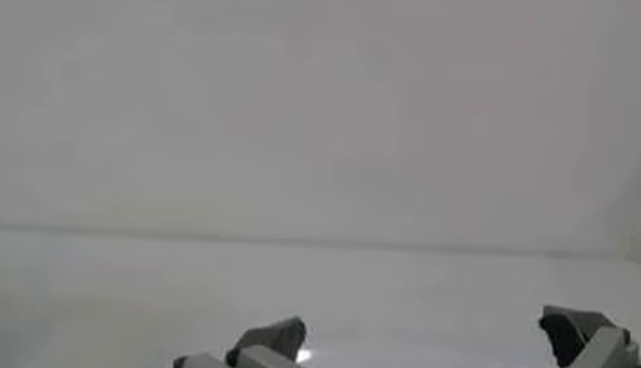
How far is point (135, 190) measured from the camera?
0.661 meters

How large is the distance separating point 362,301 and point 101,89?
35.1 cm

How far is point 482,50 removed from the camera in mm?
551

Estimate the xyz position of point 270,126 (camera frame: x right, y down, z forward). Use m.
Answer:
(-0.049, -0.059, 0.613)

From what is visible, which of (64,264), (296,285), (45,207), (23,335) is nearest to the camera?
(23,335)

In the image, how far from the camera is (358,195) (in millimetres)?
618

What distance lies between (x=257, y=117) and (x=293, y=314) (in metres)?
0.218

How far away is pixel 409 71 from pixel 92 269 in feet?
1.185

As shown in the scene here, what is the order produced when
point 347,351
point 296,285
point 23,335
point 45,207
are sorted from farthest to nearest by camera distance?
point 45,207 > point 296,285 > point 23,335 > point 347,351

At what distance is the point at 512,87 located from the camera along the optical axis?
556 millimetres

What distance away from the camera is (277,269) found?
58.2 centimetres

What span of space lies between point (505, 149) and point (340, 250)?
20.2 centimetres

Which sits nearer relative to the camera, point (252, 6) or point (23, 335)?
point (23, 335)

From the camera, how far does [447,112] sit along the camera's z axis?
0.575 metres

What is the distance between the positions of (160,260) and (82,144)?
15.8 cm

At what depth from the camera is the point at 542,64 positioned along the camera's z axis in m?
0.544

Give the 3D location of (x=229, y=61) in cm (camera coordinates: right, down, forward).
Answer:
(-8.8, -12.3, 60.0)

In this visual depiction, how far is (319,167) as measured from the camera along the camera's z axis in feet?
2.023

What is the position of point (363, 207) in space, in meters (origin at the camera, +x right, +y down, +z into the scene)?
(0.048, 0.025, 0.621)

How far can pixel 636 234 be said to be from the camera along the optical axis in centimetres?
57.6

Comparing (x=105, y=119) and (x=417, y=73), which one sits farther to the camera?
(x=105, y=119)

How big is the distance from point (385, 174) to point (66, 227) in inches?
14.37

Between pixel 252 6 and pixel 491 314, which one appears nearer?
pixel 491 314
